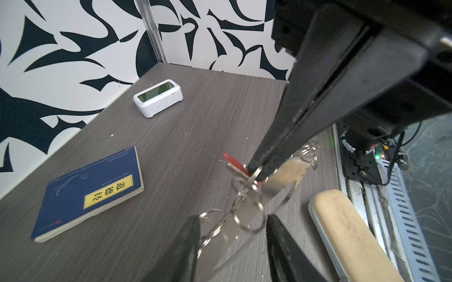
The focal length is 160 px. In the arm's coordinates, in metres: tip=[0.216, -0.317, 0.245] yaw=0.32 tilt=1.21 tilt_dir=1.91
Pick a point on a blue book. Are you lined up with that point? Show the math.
Blue book: at (93, 188)
Going straight down, the gripper lands at: (238, 266)
Offset right in the image: about -0.308 m
Offset up in the image: about 0.127 m
Image right, in the arm's axes = (cos(yaw), sin(yaw)) = (cos(0.32), sin(0.32)) = (0.949, 0.315)
Image up, in the arm's axes = (-sin(yaw), cos(yaw)) = (-0.315, 0.949)
Move = offset right * image right + offset up * image up = -0.308 * (0.949, 0.315) + 0.127 * (-0.315, 0.949) = (-0.332, 0.024) m
New position = tip + move = (0.216, -0.317) + (-0.332, 0.024) = (-0.116, -0.293) m
Length of the move = sqrt((-0.332)^2 + 0.024^2) = 0.333 m
Lined up (within 0.02 m)? 0.333 >= 0.02, so no
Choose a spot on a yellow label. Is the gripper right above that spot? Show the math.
Yellow label: at (110, 190)
Going straight down, the gripper lands at: (238, 266)
Offset right in the image: about -0.267 m
Offset up in the image: about 0.122 m
Image right, in the arm's axes = (cos(yaw), sin(yaw)) = (cos(0.32), sin(0.32)) = (0.949, 0.315)
Image up, in the arm's axes = (-sin(yaw), cos(yaw)) = (-0.315, 0.949)
Move = offset right * image right + offset up * image up = -0.267 * (0.949, 0.315) + 0.122 * (-0.315, 0.949) = (-0.292, 0.032) m
New position = tip + move = (0.216, -0.317) + (-0.292, 0.032) = (-0.076, -0.285) m
Length of the move = sqrt((-0.292)^2 + 0.032^2) = 0.294 m
Lined up (within 0.02 m)? 0.294 >= 0.02, so no
